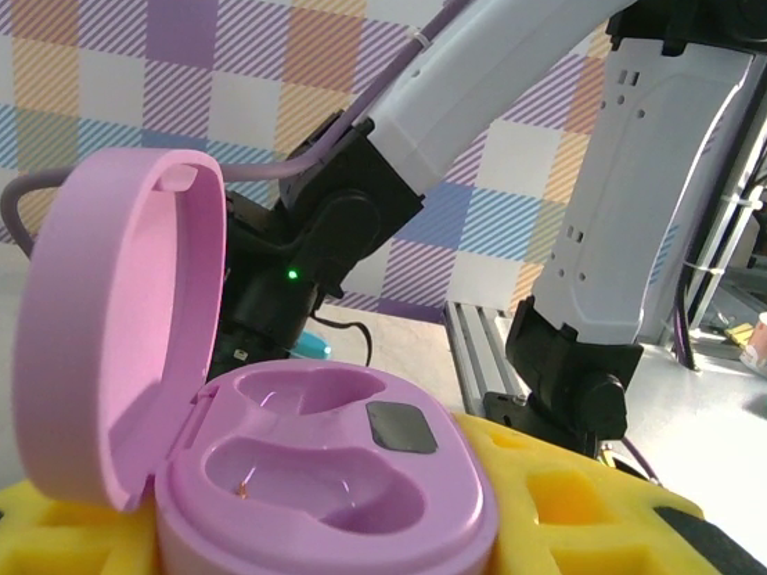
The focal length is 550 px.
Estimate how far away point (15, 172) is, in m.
0.754
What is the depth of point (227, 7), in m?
0.655
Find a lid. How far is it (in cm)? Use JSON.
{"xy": [98, 432], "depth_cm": 5.1}
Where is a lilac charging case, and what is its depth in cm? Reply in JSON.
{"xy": [283, 467], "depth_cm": 6.7}
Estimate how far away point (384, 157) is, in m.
0.287
